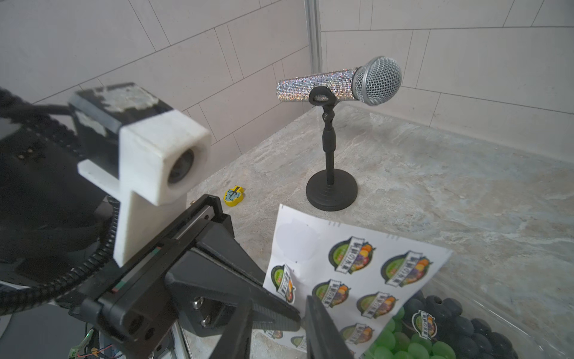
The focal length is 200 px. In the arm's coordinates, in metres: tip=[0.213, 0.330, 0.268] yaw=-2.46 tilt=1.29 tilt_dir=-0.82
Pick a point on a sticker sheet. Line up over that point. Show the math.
Sticker sheet: at (310, 243)
Where the gripper would land: (290, 324)
Error right in the picture ≈ 0.019 m
Error up in the picture ≈ 0.020 m
Picture right, in the arm's axes = (cos(yaw), sin(yaw)) = (cos(-2.46), sin(-2.46)) = (-0.777, -0.630)
Picture up, in the arm's axes = (-sin(yaw), cos(yaw)) = (0.630, -0.777)
Move = error right · picture right + error up · picture up = 0.019 · (-0.777, -0.630) + 0.020 · (0.630, -0.777) = (-0.002, -0.028) m
Goal = tip + move = (0.213, 0.330) + (-0.002, -0.028) = (0.211, 0.302) m
Length of the move = √((-0.002)² + (-0.028)²) = 0.028 m
Lined up to begin with (within 0.02 m)? 0.028 ≥ 0.02, so no
